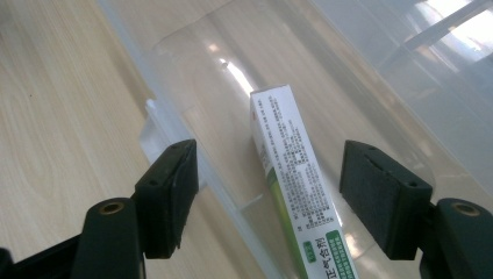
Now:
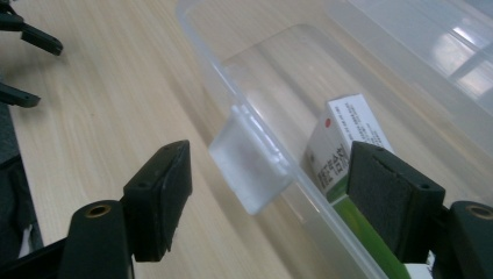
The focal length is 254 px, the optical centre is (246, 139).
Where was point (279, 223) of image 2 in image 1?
[221, 209]
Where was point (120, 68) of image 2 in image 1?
[59, 41]
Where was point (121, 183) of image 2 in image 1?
[63, 169]
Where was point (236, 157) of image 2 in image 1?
hidden
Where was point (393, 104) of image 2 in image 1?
[350, 82]
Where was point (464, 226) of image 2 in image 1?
on the gripper
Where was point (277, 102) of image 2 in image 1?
[227, 81]
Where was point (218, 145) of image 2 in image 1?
[148, 138]
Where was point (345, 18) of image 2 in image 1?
out of view
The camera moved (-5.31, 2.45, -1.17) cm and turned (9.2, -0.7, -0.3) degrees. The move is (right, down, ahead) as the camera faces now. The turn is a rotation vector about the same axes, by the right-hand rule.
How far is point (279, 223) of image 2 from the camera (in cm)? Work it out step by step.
Same point in image 1: (221, 209)
Lens distortion: small
With the camera's turn undone = (221, 209) rotated by (-9.2, 0.7, 0.3) degrees = (222, 255)
Parallax in x = 222 − 279 = -57 px
Pixels from centre = 222 − 246 = -24 px
Depth = (focal length × move right − pixels from centre × move ahead) ÷ parallax = (254 × (-5.31) − (-24) × (-1.17)) ÷ (-57) = (-1348.74 − 28.08) ÷ (-57) = -1376.82 ÷ (-57) = 24.2 cm
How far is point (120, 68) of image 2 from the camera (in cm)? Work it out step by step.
Same point in image 1: (59, 41)
Lens distortion: small
With the camera's turn undone = (59, 41) rotated by (-9.2, 0.7, 0.3) degrees = (73, 85)
Parallax in x = 73 − 120 = -47 px
Pixels from centre = 73 − 246 = -173 px
Depth = (focal length × move right − pixels from centre × move ahead) ÷ parallax = (254 × (-5.31) − (-173) × (-1.17)) ÷ (-47) = (-1348.74 − 202.41) ÷ (-47) = -1551.15 ÷ (-47) = 33.0 cm
